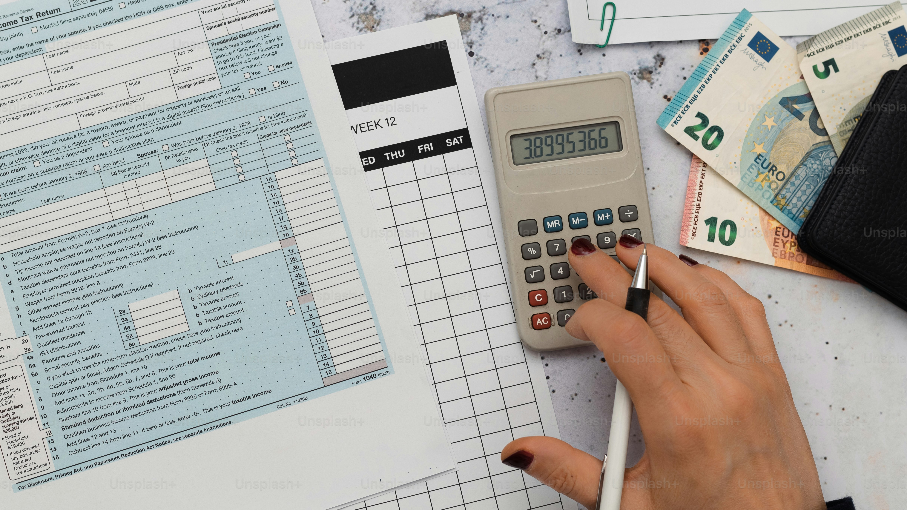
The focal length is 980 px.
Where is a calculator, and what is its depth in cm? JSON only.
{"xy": [564, 188], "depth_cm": 44.8}
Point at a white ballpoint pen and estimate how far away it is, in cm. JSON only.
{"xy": [616, 444], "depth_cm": 41.9}
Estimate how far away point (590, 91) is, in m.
0.45
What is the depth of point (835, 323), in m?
0.47
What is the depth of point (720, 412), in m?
0.41
